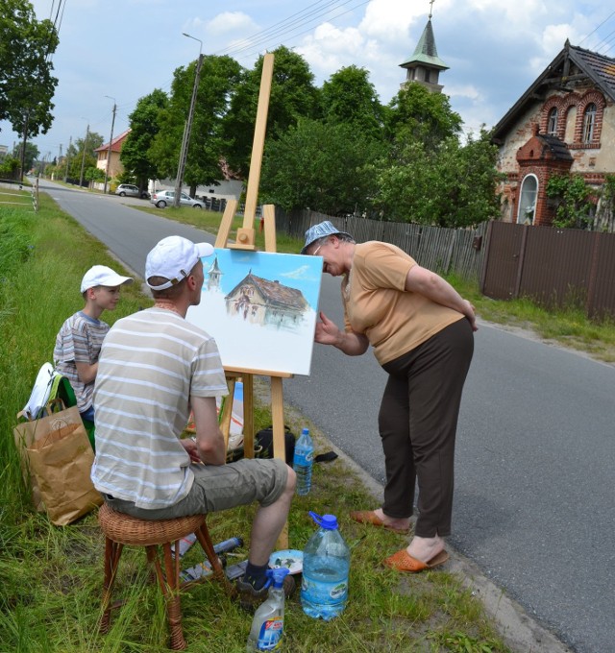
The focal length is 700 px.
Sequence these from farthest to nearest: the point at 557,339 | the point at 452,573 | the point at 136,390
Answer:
the point at 557,339 > the point at 452,573 > the point at 136,390

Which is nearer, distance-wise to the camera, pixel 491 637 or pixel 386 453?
pixel 491 637

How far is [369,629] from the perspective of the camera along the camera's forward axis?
3.03 metres

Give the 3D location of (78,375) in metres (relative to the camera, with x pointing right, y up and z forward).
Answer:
(-1.44, -0.31, 4.37)

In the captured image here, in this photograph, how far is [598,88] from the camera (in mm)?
22688

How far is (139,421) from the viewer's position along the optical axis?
8.64 feet

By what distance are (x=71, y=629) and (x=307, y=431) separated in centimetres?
205

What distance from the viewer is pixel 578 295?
1321cm

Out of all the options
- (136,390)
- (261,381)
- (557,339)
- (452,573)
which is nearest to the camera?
(136,390)

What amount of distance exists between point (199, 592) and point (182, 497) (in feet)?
2.10

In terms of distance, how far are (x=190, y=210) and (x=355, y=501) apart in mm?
40055

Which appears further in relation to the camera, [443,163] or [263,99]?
[443,163]

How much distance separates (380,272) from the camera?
3.54 m

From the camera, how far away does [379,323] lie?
3711mm

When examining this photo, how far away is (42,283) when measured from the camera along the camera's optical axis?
8.84m

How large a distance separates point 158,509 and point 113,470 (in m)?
0.23

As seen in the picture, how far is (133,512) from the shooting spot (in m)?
2.69

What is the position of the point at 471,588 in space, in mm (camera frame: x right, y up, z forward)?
(820, -1311, 3482)

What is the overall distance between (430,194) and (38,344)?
53.4ft

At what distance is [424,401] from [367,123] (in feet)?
145

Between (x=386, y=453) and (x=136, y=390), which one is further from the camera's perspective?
(x=386, y=453)

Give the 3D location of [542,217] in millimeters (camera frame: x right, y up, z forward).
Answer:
(8042, 3733, 23812)

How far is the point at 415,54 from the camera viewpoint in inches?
3132
